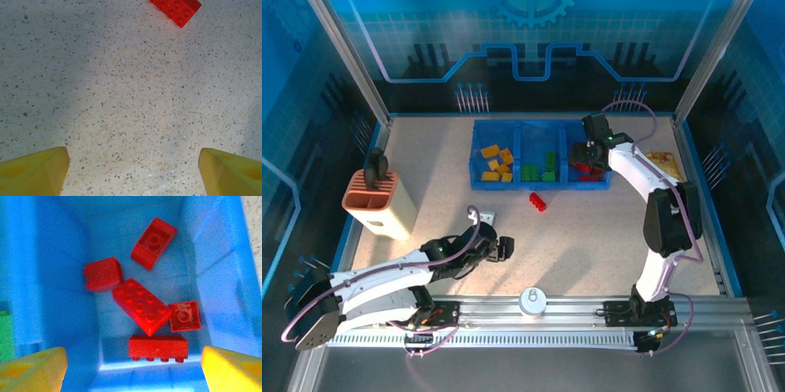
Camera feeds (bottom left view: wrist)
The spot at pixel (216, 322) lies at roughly 5.5 in from the camera.
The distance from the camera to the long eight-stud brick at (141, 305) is 7.0 in.
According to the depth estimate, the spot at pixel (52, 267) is 5.3 in from the camera.
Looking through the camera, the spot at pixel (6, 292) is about 9.3 in away.
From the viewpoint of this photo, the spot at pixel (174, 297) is 8.0 in away.
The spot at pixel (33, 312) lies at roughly 4.4 in from the camera.
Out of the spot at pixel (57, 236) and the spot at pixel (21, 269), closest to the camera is the spot at pixel (21, 269).
